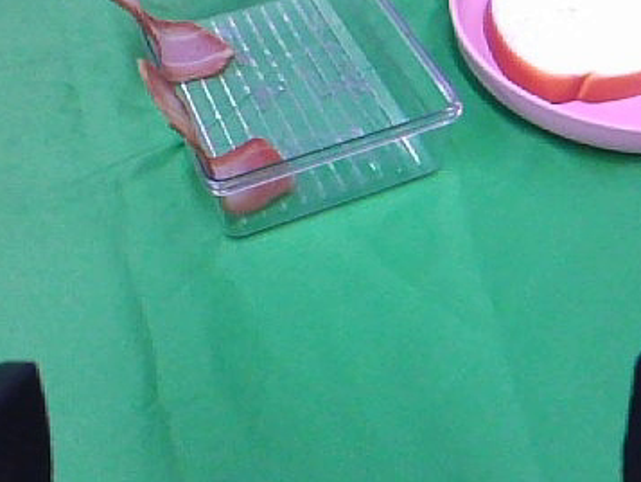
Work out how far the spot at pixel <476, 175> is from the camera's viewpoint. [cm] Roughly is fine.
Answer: 47 cm
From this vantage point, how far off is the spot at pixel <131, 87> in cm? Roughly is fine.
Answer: 52 cm
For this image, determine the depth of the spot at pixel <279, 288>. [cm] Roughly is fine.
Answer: 43 cm
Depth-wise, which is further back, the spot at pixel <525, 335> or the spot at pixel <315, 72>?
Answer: The spot at pixel <315, 72>
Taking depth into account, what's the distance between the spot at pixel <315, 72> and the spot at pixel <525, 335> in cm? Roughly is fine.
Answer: 20 cm
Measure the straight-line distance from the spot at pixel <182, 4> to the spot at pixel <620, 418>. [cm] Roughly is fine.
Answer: 35 cm
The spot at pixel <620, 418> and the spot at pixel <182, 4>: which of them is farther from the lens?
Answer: The spot at pixel <182, 4>
